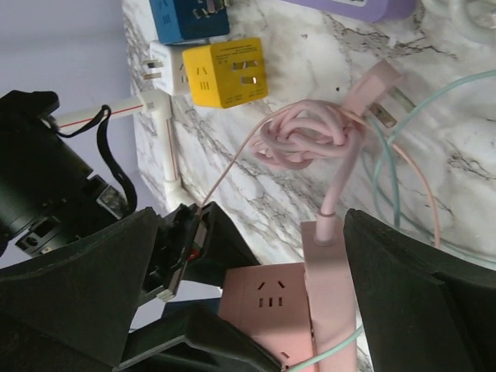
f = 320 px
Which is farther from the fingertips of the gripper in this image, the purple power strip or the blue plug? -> the blue plug
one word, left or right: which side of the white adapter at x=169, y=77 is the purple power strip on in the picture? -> right
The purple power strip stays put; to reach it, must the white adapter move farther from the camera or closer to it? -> closer
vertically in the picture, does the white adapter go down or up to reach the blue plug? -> up
